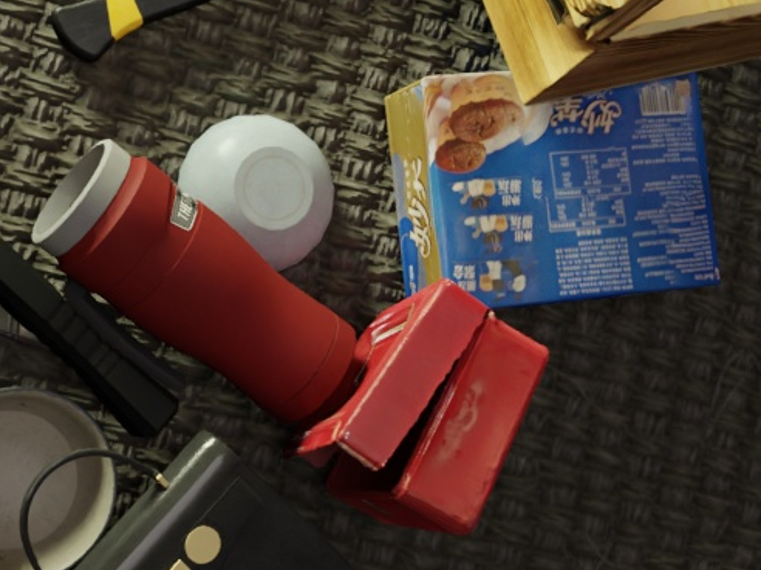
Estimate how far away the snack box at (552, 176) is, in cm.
95.5
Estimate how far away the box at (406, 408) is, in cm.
86.5
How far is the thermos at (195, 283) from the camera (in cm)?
87.4
